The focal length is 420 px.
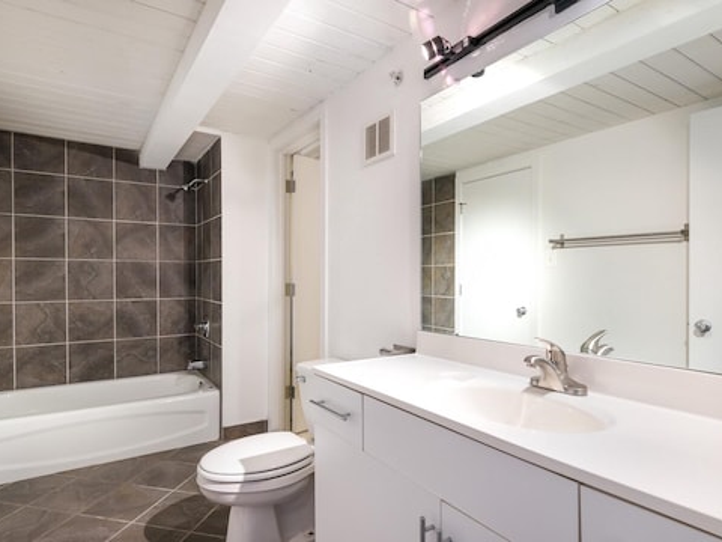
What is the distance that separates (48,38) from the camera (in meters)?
1.74

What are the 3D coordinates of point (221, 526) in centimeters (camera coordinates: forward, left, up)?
(199, 67, -122)

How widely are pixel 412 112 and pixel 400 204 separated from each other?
0.39m

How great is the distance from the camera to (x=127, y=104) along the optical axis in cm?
245

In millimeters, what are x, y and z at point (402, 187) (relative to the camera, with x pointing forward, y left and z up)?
(1853, -182, 369)

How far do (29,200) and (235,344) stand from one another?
1865 mm

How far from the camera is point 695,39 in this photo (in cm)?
100

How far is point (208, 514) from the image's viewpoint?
6.82 feet

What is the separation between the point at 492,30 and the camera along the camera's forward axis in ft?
4.53

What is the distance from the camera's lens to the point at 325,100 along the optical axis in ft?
7.96

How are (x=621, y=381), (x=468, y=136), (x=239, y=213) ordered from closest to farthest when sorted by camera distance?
1. (x=621, y=381)
2. (x=468, y=136)
3. (x=239, y=213)

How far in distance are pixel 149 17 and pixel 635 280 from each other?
1932mm

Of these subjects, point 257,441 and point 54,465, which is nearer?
point 257,441

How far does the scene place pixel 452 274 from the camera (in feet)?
5.47

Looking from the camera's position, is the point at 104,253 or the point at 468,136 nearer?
the point at 468,136

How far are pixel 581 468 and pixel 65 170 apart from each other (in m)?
3.76

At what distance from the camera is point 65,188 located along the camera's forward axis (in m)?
3.15

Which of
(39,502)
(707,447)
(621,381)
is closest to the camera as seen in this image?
(707,447)

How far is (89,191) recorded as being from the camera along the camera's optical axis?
10.6 feet

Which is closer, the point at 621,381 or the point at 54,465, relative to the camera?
the point at 621,381

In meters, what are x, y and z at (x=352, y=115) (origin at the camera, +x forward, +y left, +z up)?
(2.20, 0.04, 0.82)

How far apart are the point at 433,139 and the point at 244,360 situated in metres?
2.13

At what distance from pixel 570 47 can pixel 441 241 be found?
0.76m
